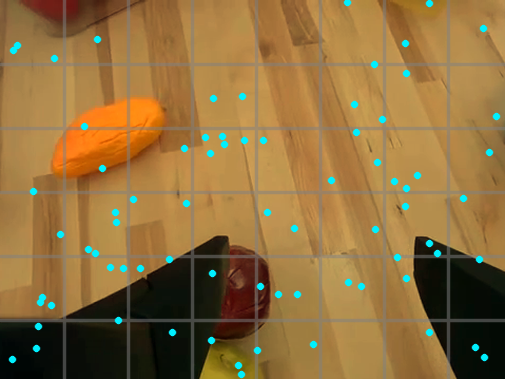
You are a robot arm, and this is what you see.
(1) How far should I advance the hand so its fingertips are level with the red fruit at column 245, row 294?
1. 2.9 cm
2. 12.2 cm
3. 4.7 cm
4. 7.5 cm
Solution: 2
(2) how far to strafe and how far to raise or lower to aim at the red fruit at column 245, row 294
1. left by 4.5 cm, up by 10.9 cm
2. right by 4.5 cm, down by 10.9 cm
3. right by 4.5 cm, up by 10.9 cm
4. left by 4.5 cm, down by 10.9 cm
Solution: 4
